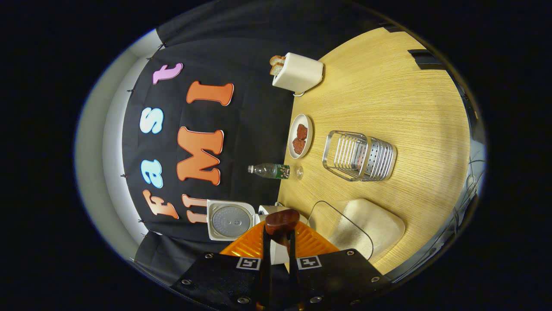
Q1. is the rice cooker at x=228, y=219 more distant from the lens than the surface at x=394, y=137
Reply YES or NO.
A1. YES

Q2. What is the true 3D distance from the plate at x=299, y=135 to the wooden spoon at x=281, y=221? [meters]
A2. 0.527

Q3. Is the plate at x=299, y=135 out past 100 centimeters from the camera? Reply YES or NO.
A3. NO

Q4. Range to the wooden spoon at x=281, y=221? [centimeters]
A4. 9.4

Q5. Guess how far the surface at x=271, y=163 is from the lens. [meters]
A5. 0.519

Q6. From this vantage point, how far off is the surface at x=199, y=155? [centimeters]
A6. 73.7

